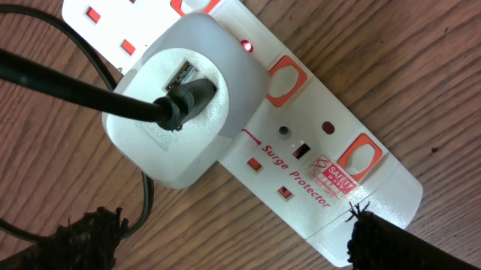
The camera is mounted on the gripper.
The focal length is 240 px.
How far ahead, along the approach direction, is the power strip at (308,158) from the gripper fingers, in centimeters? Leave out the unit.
3.4
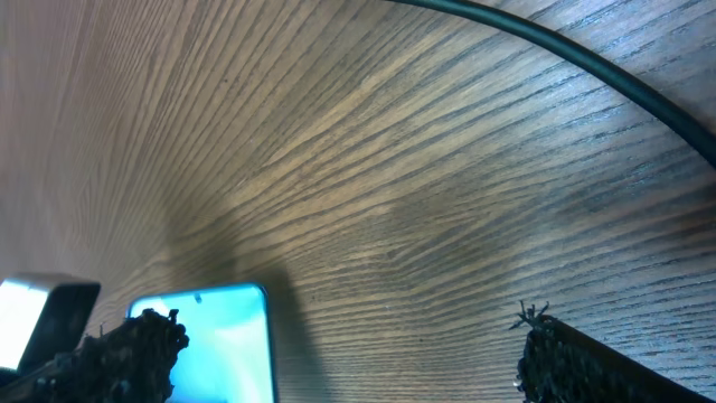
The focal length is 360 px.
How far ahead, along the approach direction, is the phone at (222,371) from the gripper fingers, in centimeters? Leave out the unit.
6.8
